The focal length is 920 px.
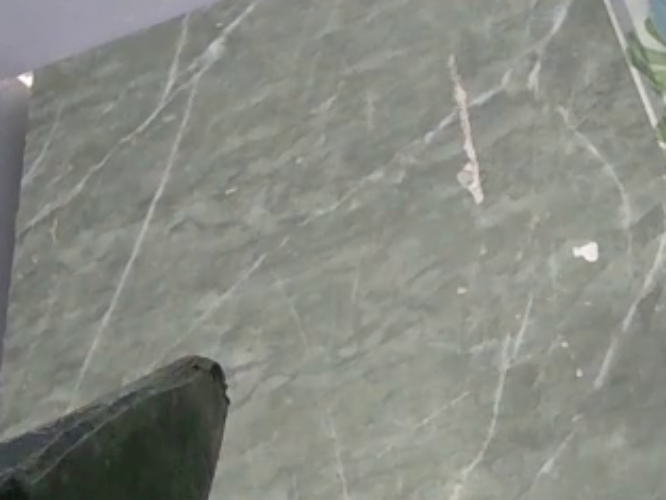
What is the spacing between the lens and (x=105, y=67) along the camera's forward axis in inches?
25.34

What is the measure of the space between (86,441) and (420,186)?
38.5 cm

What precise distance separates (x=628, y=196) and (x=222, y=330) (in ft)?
0.714

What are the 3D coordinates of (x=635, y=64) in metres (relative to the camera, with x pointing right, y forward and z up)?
(0.152, 0.446, 0.094)

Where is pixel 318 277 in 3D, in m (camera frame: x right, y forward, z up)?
(-0.005, 0.484, -0.014)

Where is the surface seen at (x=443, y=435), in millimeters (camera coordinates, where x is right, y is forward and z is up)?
(50, 410, -83)

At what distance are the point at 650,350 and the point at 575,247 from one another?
2.59 inches

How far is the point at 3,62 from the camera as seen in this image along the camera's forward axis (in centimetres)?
68.3

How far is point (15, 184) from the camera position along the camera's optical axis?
64.0cm

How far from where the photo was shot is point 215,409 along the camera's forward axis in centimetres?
15.3

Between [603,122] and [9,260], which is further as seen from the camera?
[9,260]

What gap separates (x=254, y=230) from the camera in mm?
518

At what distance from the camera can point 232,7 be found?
0.623 m

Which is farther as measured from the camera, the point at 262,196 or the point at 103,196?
the point at 103,196

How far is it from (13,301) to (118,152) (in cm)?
10.6

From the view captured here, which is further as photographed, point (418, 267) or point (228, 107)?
point (228, 107)

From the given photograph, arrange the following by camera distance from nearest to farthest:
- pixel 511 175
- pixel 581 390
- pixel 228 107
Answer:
1. pixel 581 390
2. pixel 511 175
3. pixel 228 107

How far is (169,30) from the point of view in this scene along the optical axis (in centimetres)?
63.7

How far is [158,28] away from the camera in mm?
643

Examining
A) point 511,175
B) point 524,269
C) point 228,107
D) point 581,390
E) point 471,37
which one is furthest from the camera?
point 228,107

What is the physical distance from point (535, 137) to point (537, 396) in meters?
0.144

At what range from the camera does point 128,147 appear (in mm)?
593

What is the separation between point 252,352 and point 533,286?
14.6cm
